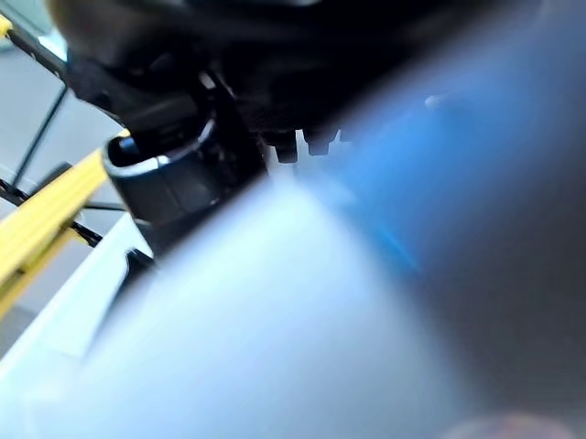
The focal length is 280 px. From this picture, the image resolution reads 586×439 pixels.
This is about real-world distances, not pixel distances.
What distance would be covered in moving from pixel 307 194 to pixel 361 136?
0.031m

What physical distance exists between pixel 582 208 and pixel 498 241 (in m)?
0.036

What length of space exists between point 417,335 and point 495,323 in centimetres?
2.9

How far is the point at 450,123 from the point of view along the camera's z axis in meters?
0.099

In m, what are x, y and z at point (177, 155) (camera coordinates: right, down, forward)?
(-0.025, -0.016, 0.060)

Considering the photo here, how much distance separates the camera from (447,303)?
0.125 meters

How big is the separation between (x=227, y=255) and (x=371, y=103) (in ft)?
0.183

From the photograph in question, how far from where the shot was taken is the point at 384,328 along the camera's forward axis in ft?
0.414

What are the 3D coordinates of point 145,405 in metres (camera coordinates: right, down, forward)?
(-0.046, 0.056, 0.087)

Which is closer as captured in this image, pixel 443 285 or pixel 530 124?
pixel 530 124

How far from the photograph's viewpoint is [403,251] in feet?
0.415

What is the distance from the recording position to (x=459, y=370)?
0.314 feet

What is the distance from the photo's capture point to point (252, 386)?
100mm

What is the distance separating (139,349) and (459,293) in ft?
0.441

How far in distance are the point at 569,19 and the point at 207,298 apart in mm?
113

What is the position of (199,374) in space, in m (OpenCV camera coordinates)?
(-0.033, 0.053, 0.100)

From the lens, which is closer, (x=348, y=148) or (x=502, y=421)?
(x=502, y=421)

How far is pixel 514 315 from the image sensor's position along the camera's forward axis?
0.106 metres

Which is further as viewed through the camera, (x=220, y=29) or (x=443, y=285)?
(x=443, y=285)

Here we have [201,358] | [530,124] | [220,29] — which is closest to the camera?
[220,29]

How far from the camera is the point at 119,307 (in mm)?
167

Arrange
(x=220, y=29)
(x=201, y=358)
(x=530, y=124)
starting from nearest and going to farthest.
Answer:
(x=220, y=29) < (x=530, y=124) < (x=201, y=358)

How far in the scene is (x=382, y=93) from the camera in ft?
0.217
